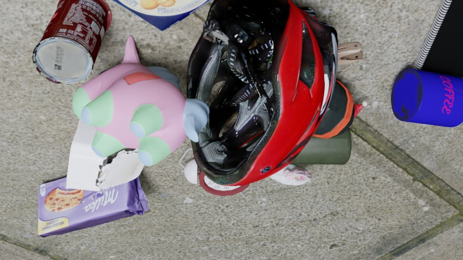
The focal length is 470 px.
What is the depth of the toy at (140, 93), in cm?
61.3
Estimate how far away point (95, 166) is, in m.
0.700
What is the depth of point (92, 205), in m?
0.795
